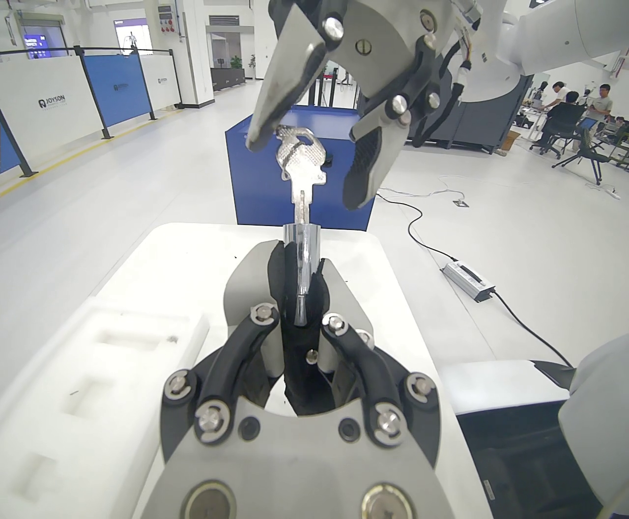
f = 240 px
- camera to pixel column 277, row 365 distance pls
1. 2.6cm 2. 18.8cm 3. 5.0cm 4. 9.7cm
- 4. 9.7cm
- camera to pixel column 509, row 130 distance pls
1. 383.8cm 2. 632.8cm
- 1. 383.8cm
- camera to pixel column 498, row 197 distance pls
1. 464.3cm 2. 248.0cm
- 2. 248.0cm
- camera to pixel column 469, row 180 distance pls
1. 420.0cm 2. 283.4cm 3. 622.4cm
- 2. 283.4cm
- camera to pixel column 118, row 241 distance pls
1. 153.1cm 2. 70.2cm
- 1. 153.1cm
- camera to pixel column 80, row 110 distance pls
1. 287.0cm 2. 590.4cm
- 1. 287.0cm
